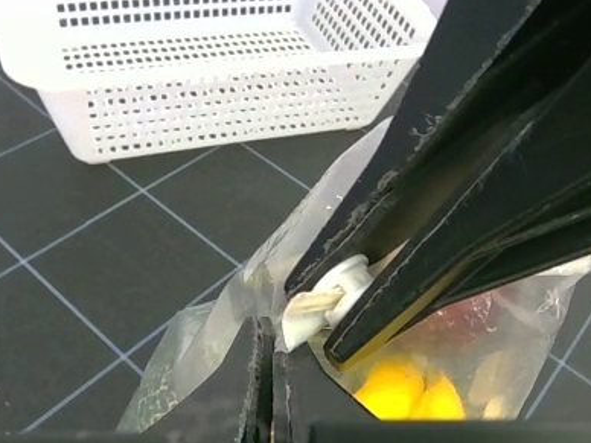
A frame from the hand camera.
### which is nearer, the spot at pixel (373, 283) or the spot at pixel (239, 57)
the spot at pixel (373, 283)

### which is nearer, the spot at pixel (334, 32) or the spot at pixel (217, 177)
the spot at pixel (217, 177)

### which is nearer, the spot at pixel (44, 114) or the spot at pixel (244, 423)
the spot at pixel (244, 423)

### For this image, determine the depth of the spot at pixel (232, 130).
approximately 20.0in

